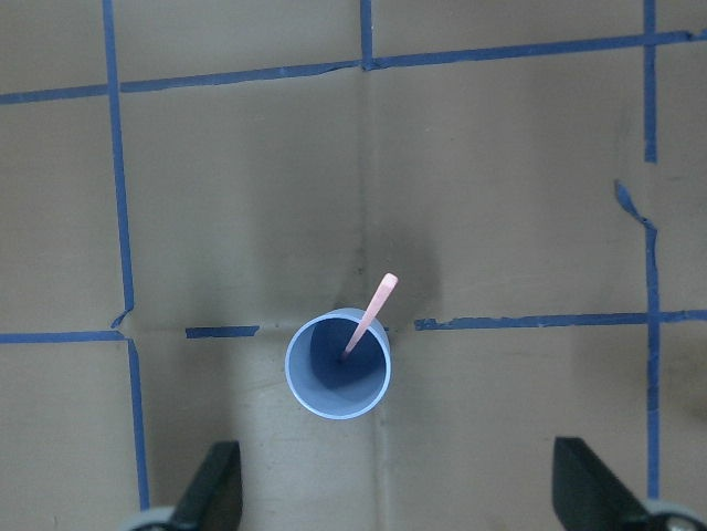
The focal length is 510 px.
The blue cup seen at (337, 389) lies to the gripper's left.
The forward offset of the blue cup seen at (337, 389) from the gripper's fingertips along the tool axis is 27 centimeters.
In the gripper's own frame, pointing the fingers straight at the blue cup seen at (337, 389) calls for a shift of 3 centimeters left and 7 centimeters down.
